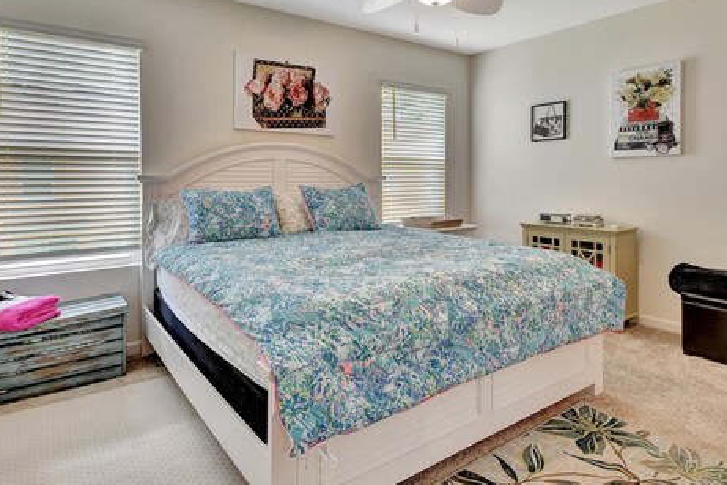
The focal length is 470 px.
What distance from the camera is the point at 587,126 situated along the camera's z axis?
397cm

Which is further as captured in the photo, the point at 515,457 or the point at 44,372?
the point at 44,372

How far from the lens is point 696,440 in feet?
6.96

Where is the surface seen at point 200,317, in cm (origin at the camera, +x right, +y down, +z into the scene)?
(-70, 32, 209)

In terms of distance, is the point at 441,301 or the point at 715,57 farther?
the point at 715,57

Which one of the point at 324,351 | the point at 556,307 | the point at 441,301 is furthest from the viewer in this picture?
the point at 556,307

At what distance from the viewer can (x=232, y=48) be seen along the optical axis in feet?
11.5

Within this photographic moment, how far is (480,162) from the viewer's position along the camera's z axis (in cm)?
500

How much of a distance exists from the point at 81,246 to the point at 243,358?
2075 millimetres

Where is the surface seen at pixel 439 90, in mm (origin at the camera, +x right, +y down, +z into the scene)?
(791, -1568, 4737)

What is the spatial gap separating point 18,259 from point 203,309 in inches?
64.9

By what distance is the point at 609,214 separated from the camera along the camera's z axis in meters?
3.90

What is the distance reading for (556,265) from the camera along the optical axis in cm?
230

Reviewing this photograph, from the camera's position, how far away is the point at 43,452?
2158 millimetres

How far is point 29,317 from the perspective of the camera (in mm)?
2526

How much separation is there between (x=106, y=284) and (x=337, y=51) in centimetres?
257

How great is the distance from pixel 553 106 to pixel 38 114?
3.96 m

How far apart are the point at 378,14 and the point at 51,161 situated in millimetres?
2578

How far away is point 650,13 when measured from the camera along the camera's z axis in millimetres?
3460

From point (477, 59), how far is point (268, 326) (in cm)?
434

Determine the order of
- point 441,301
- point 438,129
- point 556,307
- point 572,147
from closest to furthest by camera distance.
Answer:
1. point 441,301
2. point 556,307
3. point 572,147
4. point 438,129

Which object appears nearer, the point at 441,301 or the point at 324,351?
the point at 324,351

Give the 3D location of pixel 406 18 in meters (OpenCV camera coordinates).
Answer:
(0.36, -1.87, 3.80)
